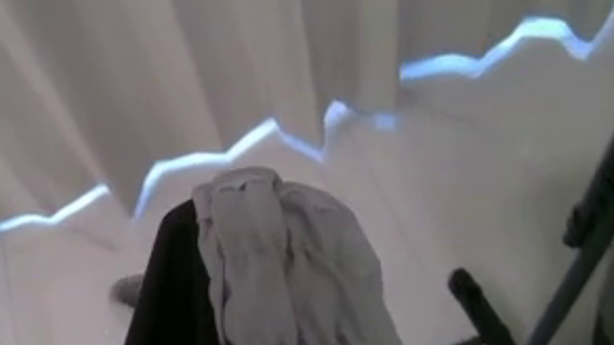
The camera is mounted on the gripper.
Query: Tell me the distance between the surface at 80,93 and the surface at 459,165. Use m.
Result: 0.75 meters
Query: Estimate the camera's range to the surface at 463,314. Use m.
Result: 1.26 meters
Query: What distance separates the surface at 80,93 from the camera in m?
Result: 1.18 meters
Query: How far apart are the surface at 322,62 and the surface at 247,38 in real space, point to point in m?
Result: 0.15 meters
